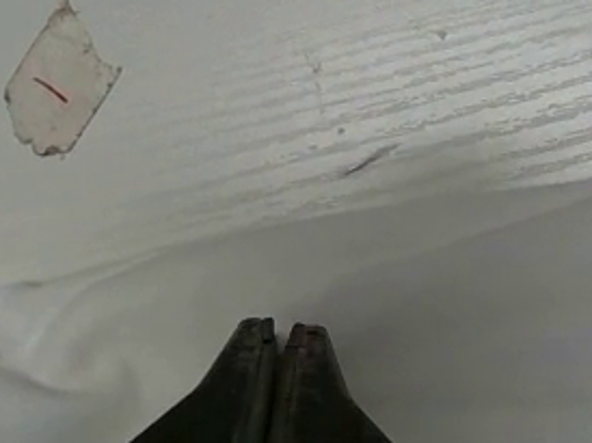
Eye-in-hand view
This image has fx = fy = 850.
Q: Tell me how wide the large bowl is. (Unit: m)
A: Not in this picture.
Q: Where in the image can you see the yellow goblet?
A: Yellow goblet not visible.
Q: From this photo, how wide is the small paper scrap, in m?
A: 0.021
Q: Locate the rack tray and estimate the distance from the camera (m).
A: Not in frame.
